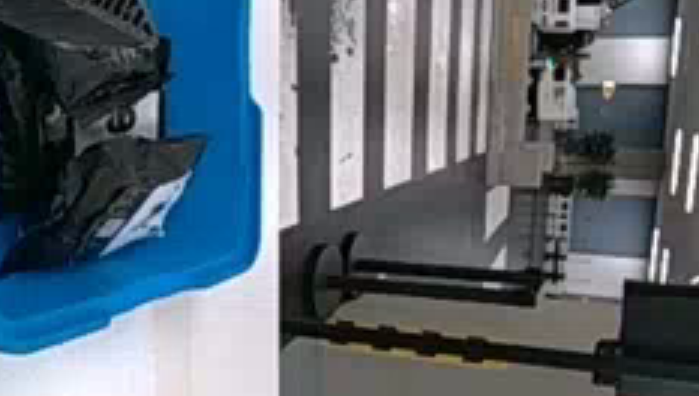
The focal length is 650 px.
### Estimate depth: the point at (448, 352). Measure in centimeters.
174.1 cm

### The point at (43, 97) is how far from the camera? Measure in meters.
0.341 m

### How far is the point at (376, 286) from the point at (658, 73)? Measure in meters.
8.707 m

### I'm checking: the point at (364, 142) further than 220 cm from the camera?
yes

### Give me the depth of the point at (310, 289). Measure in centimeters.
261.6 cm

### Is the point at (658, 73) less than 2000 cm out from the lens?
yes

